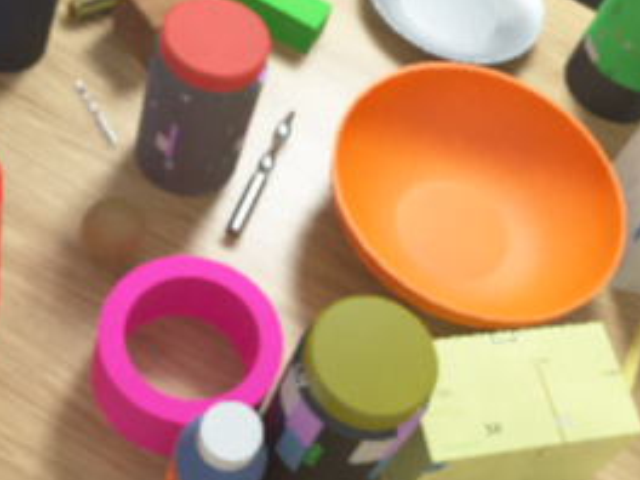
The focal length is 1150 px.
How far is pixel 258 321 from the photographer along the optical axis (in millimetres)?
648

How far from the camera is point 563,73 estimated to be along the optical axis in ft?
2.89

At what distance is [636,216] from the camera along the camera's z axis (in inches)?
29.96

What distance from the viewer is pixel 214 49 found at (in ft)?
2.12

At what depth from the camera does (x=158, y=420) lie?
608mm

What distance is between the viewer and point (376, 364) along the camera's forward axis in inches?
21.45

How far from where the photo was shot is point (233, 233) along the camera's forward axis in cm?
72.4

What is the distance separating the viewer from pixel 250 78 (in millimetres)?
651

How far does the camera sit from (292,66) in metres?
0.82
